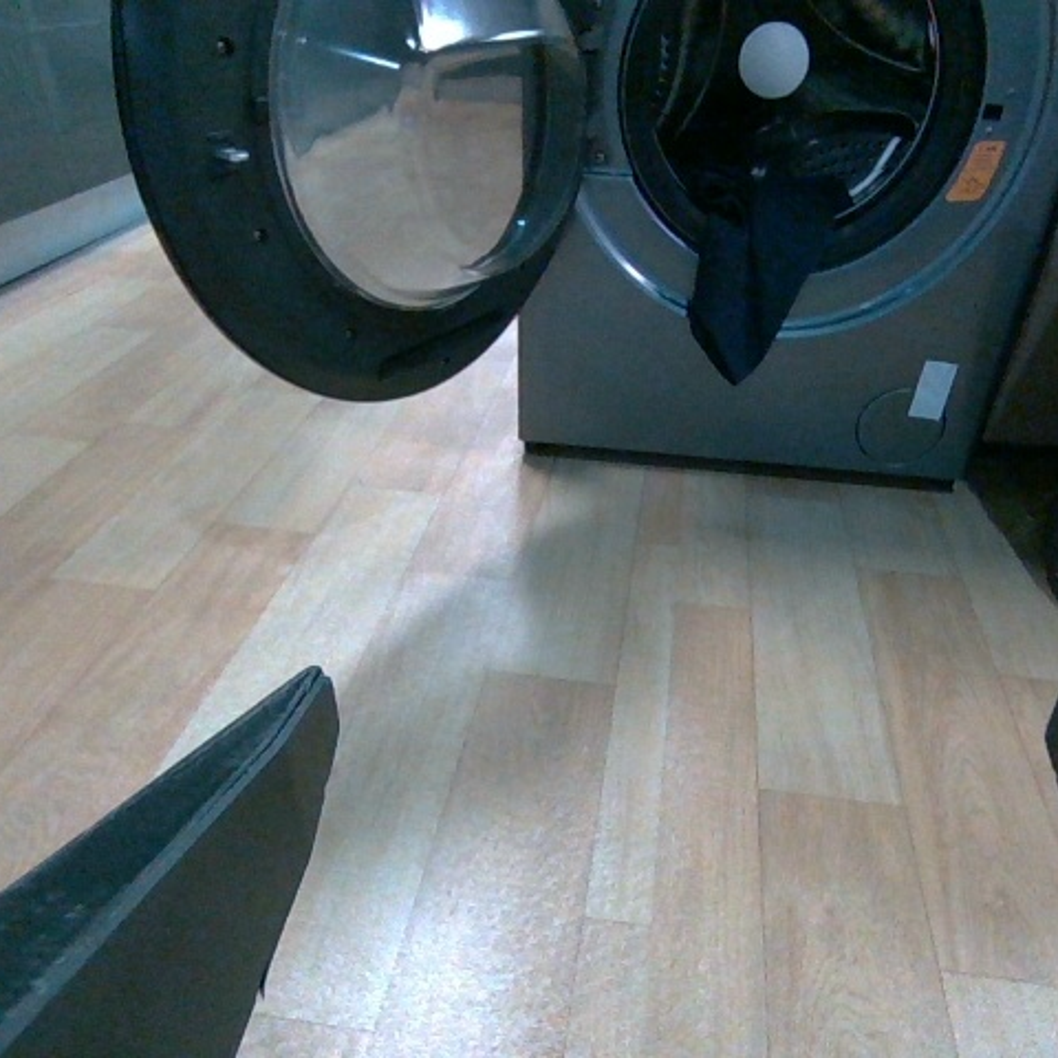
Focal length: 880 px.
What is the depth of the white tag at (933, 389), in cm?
107.7
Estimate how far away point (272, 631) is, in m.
0.893
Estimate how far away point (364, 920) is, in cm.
63.8
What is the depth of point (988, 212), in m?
0.954
